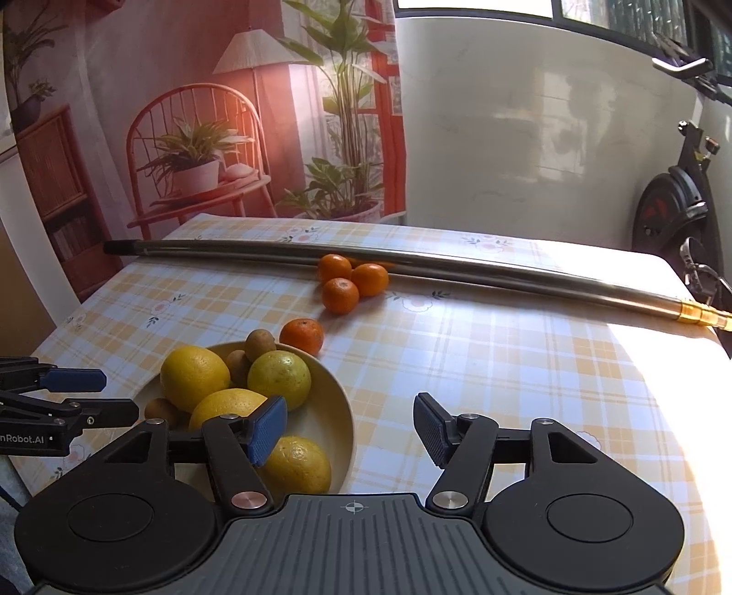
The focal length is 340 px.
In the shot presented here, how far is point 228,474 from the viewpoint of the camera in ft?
0.21

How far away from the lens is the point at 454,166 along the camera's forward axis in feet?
4.16

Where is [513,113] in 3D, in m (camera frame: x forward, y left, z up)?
(1.043, -0.632, 0.802)

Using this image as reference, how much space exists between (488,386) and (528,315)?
0.11 metres

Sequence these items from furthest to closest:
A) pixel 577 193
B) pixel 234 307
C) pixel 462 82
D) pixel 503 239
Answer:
pixel 577 193 > pixel 462 82 > pixel 503 239 > pixel 234 307

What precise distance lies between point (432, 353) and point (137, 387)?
0.965ft

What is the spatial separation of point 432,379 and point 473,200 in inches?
50.58

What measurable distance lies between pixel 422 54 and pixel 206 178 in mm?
934

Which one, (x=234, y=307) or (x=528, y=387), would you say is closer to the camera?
(x=528, y=387)

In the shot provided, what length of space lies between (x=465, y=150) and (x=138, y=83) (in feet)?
3.94

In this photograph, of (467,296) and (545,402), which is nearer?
(545,402)

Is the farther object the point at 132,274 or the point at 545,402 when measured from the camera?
the point at 132,274

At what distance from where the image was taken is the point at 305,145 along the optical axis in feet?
3.19

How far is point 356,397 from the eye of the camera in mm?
270

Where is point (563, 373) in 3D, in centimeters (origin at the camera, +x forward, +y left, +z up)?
(25.6, -18.6, -4.7)

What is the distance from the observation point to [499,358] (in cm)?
28.2

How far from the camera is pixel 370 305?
1.180 ft

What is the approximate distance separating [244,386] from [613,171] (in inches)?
60.12

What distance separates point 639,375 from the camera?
0.23 meters

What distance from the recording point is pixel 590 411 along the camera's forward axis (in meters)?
0.22

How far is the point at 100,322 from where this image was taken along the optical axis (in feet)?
1.29

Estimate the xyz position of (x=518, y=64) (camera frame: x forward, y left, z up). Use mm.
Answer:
(902, -631, 962)

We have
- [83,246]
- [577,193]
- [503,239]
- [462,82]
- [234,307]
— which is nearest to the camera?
[234,307]
